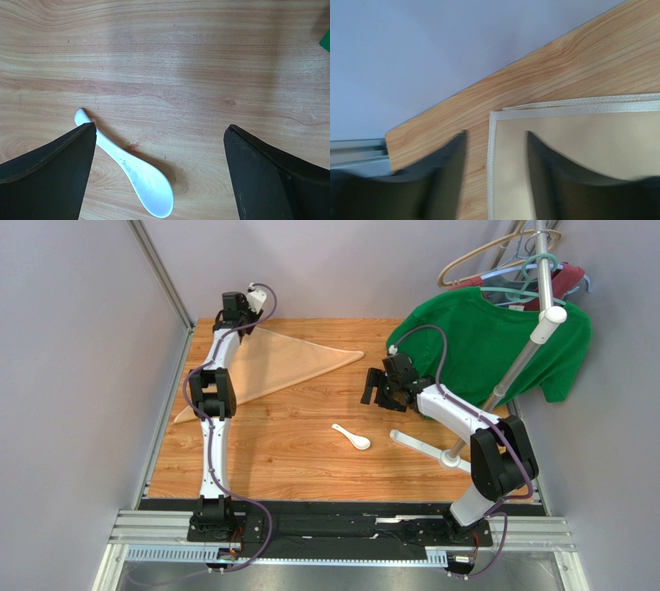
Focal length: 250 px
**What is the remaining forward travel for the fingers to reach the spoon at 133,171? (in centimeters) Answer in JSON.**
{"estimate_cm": 2.6}

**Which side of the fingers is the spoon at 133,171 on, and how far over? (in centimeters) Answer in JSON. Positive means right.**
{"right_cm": -2.6}

